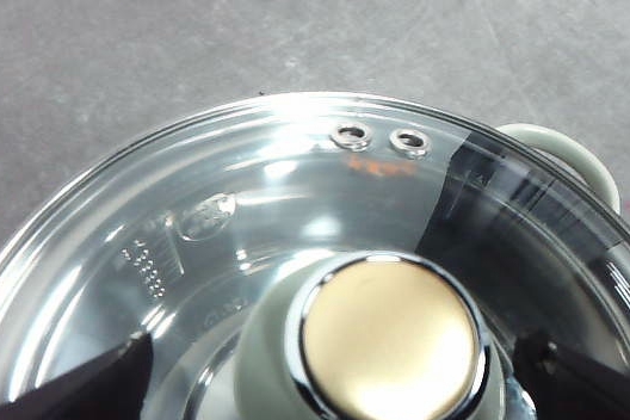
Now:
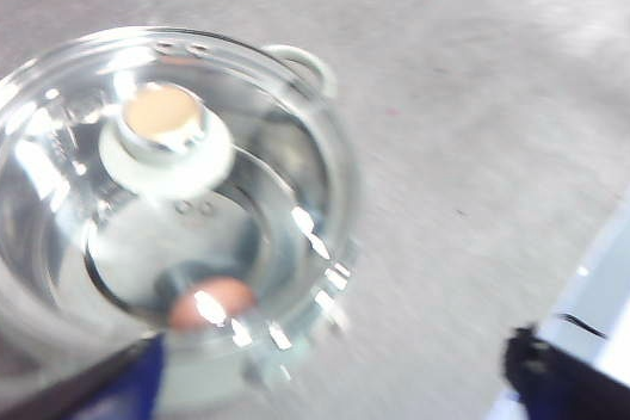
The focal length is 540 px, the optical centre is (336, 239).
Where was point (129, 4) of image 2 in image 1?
[261, 39]
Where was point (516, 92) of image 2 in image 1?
out of view
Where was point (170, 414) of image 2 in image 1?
out of view
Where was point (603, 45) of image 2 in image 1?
out of view
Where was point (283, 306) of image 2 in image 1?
out of view
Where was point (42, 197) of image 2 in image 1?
hidden
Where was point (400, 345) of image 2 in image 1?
out of view
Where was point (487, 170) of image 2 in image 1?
out of view
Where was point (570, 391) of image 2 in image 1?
on the gripper
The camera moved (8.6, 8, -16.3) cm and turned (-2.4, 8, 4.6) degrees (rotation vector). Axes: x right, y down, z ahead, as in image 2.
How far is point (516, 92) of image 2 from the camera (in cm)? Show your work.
In image 1: out of view, so can't triangulate
Estimated depth ≈ 61.5 cm
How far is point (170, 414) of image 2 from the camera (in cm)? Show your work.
In image 1: out of view, so can't triangulate
Estimated depth ≈ 40.1 cm
